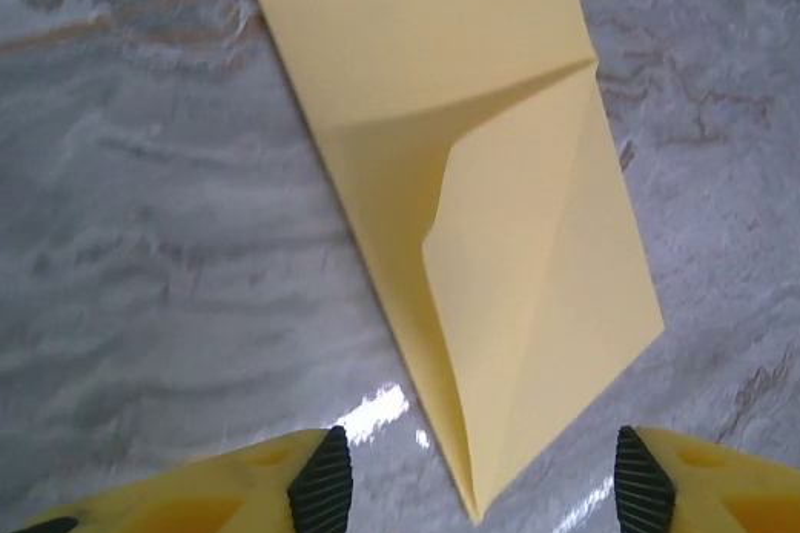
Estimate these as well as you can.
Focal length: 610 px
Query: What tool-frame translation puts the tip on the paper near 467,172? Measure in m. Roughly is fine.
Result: Left by 0.00 m, up by 0.02 m, forward by 0.07 m
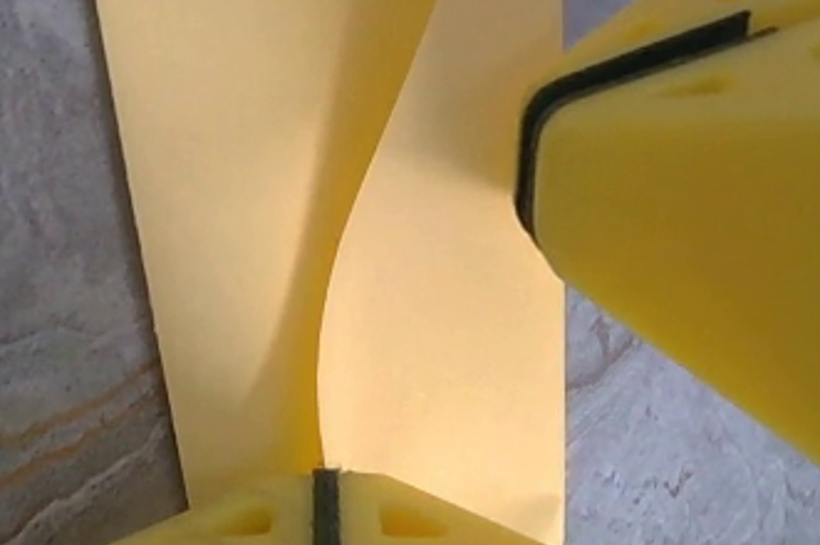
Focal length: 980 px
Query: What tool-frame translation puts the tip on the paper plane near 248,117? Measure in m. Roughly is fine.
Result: Left by 0.01 m, up by 0.04 m, forward by 0.02 m
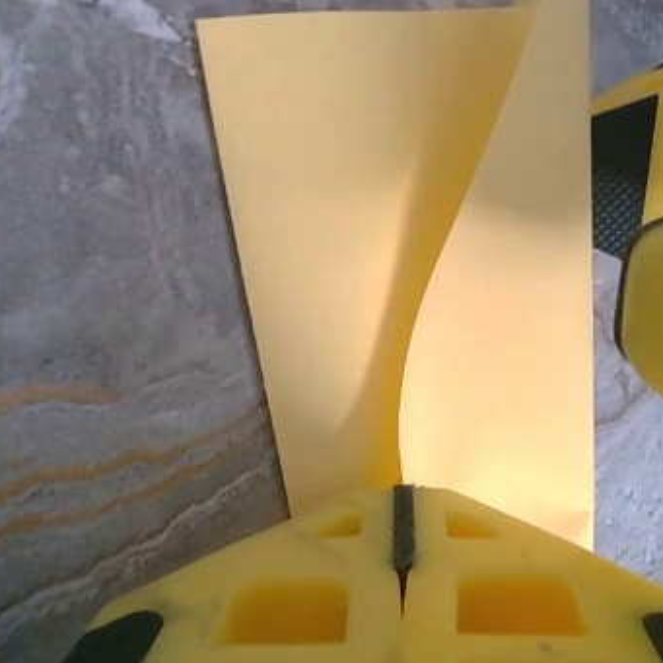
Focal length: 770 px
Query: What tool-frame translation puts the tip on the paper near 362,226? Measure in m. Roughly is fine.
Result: Left by 0.01 m, up by 0.03 m, forward by 0.02 m
